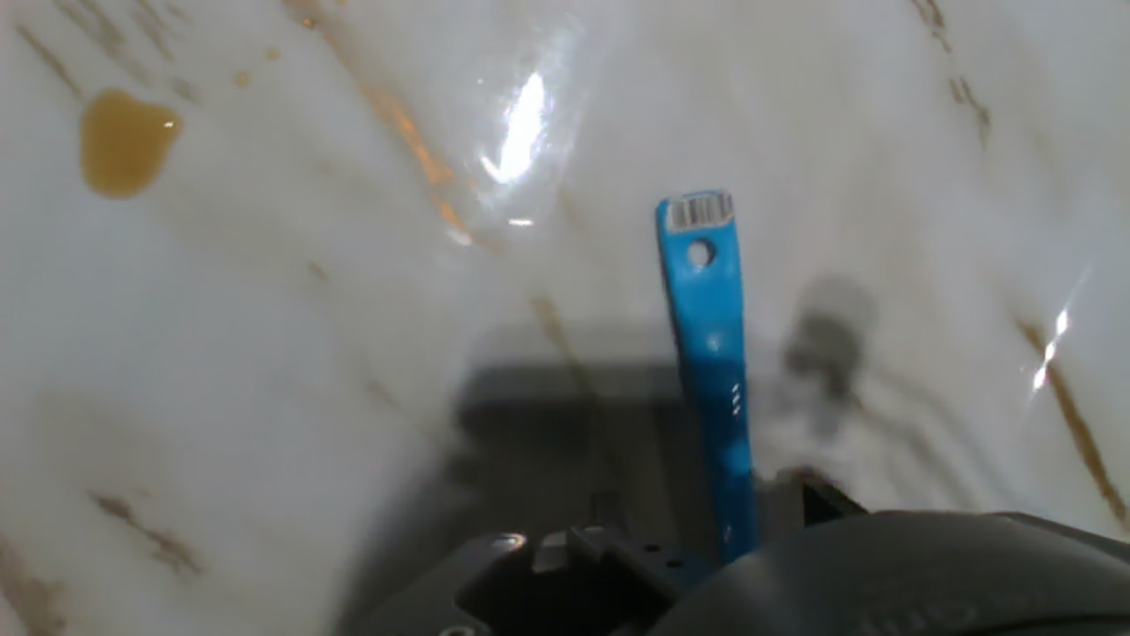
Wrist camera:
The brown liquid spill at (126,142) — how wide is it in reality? ~28 mm
